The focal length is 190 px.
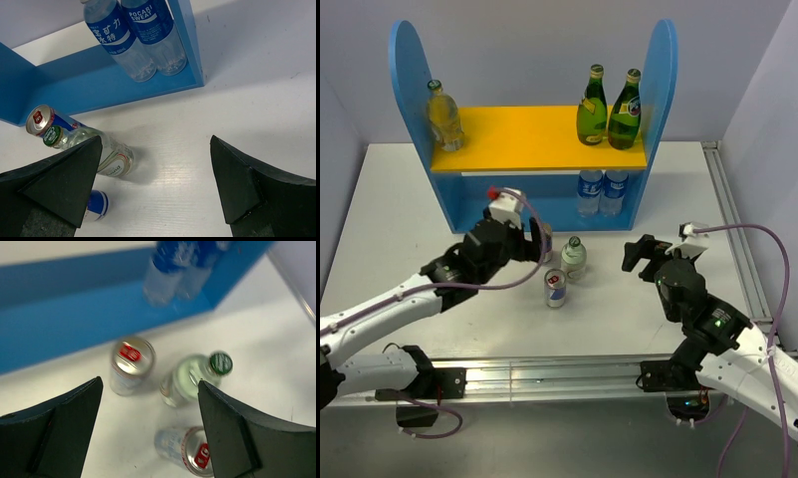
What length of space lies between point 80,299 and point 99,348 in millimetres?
105

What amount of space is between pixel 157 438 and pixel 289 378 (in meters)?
0.340

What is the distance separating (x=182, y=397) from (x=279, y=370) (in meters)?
0.303

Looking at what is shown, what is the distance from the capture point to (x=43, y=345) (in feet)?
1.059

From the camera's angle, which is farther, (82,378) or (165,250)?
(82,378)

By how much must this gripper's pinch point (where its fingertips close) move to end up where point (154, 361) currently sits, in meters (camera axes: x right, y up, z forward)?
(0.002, 0.016, 0.081)

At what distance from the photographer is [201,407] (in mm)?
141

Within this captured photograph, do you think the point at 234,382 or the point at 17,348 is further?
the point at 234,382

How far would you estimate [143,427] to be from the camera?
0.328 m

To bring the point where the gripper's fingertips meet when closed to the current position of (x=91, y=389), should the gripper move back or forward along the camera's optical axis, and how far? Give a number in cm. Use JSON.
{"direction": "back", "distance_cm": 2.2}

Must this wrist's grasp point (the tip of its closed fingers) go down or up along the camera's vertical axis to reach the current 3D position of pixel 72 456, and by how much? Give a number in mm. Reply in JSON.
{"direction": "down", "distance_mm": 32}

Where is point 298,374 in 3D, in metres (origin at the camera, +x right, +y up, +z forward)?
(0.333, -0.034, 0.450)

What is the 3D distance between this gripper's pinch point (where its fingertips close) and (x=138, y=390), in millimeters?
202

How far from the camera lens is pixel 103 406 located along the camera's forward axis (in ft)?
1.059

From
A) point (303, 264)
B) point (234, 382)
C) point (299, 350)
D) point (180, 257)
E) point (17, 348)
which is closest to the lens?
point (180, 257)

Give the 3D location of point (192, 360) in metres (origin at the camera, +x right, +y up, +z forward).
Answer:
(0.046, -0.001, 0.254)

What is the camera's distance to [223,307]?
46.3 cm

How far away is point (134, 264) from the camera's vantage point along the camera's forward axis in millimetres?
429

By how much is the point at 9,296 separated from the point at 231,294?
0.474 meters

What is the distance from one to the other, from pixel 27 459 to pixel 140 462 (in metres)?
0.275

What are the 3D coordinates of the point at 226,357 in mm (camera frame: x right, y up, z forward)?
(76, 4, 212)

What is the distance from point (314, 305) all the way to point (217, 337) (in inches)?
15.24

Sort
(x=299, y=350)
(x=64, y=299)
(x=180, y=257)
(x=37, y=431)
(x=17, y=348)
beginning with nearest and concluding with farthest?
(x=37, y=431), (x=180, y=257), (x=17, y=348), (x=64, y=299), (x=299, y=350)

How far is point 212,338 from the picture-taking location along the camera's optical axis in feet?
1.391

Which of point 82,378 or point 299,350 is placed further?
point 299,350

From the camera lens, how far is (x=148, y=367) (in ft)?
0.740

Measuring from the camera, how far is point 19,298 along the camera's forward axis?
33.9cm
